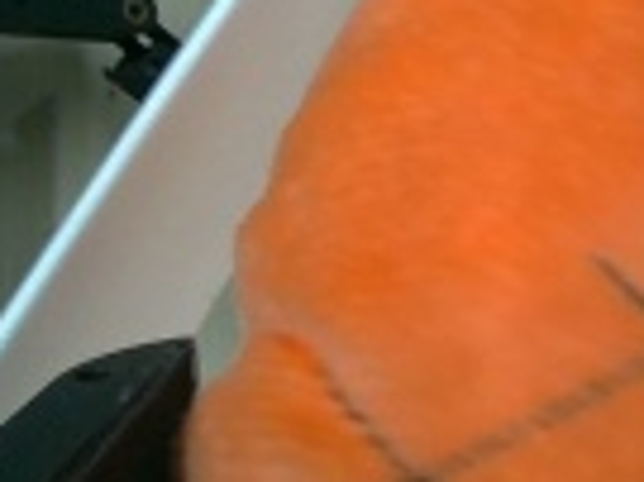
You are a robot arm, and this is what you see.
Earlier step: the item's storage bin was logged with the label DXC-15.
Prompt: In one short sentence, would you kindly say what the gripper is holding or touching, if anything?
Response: A dark gripper jaw is right beside a soft, fuzzy orange item, but it isn't clear whether it is gripping it.

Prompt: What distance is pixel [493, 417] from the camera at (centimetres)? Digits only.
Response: 6.3

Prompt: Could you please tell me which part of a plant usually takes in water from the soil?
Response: The roots

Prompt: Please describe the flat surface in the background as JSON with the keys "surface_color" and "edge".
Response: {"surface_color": "pale greyish pink", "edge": "bright bluish white"}

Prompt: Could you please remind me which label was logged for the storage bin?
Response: DXC-15

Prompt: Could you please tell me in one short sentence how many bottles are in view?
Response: There are no bottles in view.

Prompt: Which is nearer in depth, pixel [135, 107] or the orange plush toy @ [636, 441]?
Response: orange plush toy @ [636, 441]

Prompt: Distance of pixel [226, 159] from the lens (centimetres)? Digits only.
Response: 13.8

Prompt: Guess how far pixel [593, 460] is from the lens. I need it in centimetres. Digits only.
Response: 6.1

